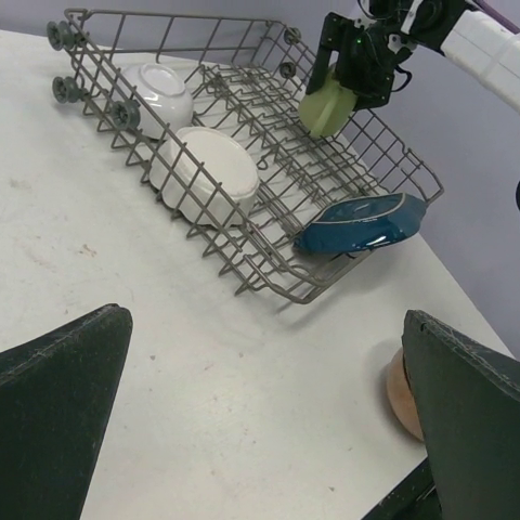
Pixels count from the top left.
distance from fingertips to the blue dish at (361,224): 0.447 meters
